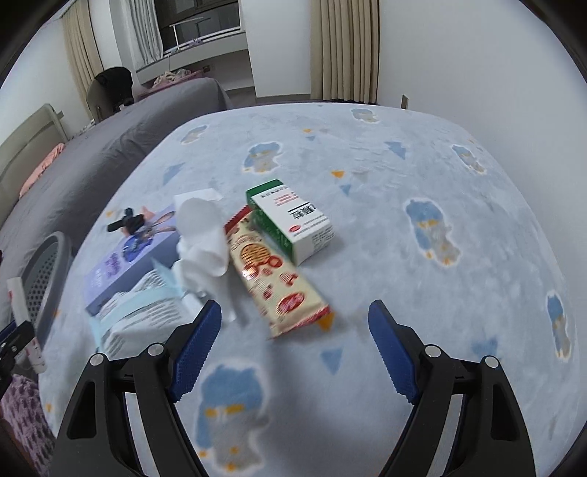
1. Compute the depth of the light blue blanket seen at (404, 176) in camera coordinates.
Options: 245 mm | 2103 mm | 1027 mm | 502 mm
245 mm
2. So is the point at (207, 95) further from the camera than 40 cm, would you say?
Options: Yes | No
Yes
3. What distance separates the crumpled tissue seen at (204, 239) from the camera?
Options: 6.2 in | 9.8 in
6.2 in
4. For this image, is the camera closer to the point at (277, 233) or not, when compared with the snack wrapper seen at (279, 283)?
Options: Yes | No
No
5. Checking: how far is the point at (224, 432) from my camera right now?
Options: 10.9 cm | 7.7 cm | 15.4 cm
10.9 cm
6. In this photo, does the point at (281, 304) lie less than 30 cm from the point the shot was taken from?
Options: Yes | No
Yes
